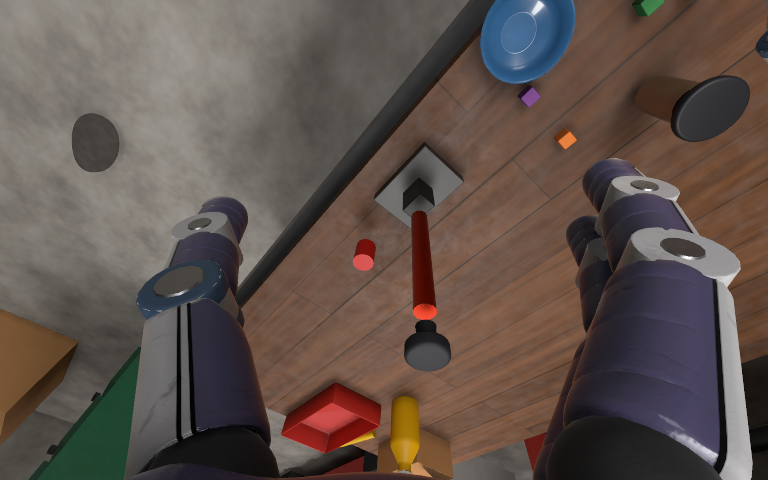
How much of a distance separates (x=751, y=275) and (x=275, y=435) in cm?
369.9

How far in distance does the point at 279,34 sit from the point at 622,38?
3.827 ft

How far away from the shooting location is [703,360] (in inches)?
1.72

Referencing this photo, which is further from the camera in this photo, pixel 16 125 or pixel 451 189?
pixel 16 125

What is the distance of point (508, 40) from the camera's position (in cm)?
45.3

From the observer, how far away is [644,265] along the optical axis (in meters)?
0.062

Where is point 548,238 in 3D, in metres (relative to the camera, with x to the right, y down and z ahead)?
(0.343, -0.003, 0.650)

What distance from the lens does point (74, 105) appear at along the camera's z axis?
55.13 inches

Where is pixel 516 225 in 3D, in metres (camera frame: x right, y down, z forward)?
(0.270, -0.030, 0.637)

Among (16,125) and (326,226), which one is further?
(16,125)

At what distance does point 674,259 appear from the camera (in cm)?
6.2

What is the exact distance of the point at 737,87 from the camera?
14.19 inches

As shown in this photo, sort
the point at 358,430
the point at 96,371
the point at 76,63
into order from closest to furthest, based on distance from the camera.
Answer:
the point at 358,430 < the point at 76,63 < the point at 96,371

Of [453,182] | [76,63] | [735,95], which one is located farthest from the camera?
[76,63]

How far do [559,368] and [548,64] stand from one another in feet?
2.673

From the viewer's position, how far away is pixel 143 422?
0.052 m

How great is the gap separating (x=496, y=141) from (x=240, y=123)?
1.250 metres

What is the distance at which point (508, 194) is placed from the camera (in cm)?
59.9

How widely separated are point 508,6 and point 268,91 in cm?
114.8

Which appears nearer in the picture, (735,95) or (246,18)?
(735,95)

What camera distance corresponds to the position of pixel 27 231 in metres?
1.840

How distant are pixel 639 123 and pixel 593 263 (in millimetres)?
576

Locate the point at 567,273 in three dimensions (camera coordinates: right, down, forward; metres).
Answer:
(0.411, 0.075, 0.699)
